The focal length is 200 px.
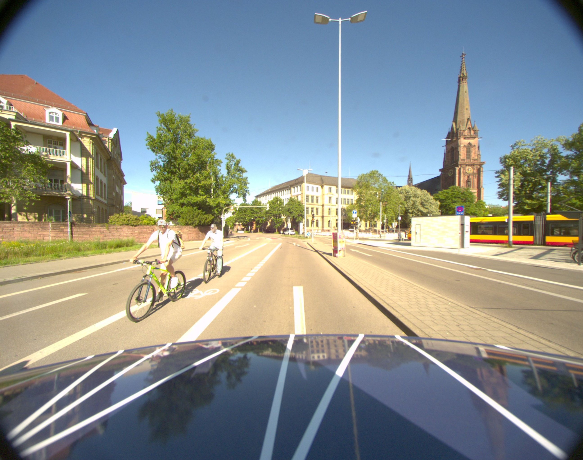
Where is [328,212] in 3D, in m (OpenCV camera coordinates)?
(13.85, -7.64, 79.84)

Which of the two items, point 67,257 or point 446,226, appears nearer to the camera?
point 67,257

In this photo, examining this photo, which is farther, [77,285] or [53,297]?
[77,285]

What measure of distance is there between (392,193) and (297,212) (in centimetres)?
3000

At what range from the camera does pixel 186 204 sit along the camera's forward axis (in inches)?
1409

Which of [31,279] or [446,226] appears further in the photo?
[446,226]

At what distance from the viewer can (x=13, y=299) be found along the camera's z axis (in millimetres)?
5552

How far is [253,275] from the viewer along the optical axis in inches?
311

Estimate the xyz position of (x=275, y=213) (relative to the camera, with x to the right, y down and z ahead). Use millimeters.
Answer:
(-6352, -7200, 76344)

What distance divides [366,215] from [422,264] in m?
55.9

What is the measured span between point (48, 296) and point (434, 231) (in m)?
23.1

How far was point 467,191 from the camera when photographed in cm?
7619

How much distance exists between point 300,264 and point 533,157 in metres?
56.6

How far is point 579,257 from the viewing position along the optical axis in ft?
30.8

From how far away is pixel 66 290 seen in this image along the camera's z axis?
6337 millimetres

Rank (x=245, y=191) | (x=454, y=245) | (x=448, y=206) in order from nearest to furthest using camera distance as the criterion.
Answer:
(x=454, y=245) → (x=245, y=191) → (x=448, y=206)

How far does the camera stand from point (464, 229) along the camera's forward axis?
17.5 meters

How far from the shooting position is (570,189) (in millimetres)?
34648

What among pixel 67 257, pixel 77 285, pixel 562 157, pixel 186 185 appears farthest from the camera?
pixel 562 157

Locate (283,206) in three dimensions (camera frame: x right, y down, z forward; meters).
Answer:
(-3.41, -9.78, 77.88)

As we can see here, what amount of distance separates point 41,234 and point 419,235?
1364 inches

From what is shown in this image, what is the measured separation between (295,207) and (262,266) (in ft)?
189

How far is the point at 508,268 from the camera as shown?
9.31 metres
